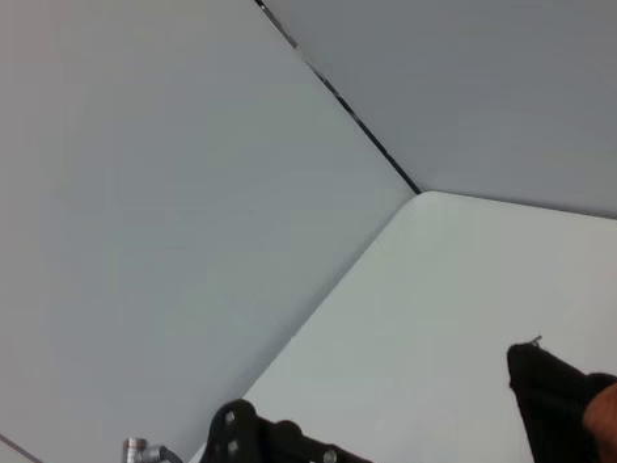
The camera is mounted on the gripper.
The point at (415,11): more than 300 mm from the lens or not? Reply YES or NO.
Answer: YES
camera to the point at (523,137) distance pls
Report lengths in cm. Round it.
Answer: The camera is 57 cm from the point at (523,137).
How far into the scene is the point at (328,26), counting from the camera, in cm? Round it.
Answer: Approximately 65 cm.
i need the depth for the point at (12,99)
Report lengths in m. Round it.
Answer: It's about 0.61 m away.
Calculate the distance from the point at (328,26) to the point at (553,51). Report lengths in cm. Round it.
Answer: 23 cm
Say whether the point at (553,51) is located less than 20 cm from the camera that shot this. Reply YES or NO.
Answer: NO
